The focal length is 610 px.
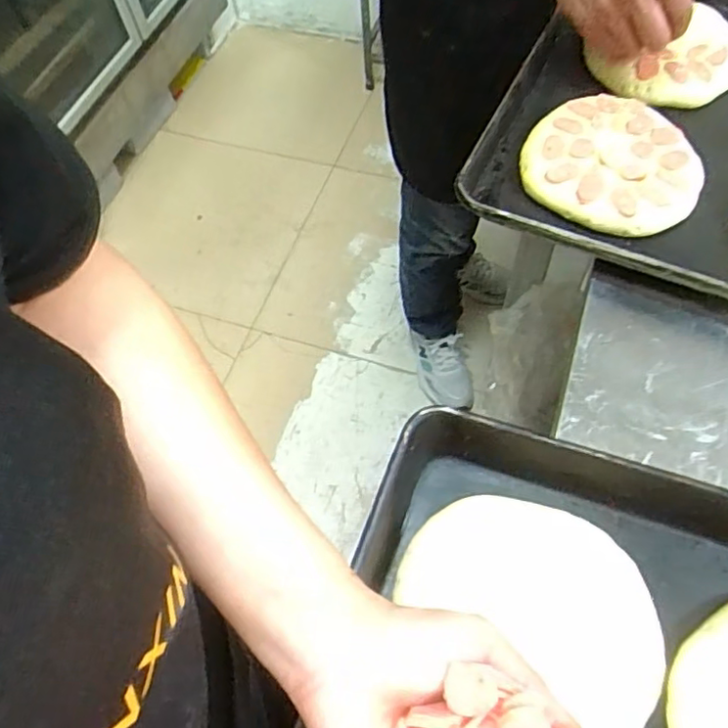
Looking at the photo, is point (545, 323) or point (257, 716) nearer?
point (257, 716)

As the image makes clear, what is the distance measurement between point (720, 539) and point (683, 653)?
0.246ft

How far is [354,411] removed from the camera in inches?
56.68

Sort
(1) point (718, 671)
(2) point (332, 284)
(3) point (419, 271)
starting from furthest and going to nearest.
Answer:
1. (2) point (332, 284)
2. (3) point (419, 271)
3. (1) point (718, 671)

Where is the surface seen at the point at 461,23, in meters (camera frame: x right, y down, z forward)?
(0.125, -0.437, 0.790)

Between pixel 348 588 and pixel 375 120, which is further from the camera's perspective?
pixel 375 120

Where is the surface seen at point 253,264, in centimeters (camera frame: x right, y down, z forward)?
(-30.1, -27.2, 168.3)

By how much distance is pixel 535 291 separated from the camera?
0.827 metres

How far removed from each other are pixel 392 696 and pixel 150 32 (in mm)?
1891

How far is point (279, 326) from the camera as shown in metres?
1.551

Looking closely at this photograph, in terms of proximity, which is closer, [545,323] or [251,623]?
[251,623]

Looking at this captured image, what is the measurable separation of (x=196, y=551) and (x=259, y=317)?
52.97 inches

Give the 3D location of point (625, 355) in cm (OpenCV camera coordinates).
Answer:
(19.8, -0.6, 46.5)

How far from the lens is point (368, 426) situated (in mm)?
1418

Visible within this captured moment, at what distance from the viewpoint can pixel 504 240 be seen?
56.63 inches

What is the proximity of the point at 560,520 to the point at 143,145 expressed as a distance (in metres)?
1.819

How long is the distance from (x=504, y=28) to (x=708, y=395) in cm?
54.1

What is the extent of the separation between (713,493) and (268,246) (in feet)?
4.854

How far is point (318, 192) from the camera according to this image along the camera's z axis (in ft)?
5.860

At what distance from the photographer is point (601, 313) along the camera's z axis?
49.0 cm

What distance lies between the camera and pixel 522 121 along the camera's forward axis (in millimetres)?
594

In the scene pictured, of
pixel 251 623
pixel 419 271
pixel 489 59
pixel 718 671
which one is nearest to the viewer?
pixel 251 623

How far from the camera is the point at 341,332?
1548mm
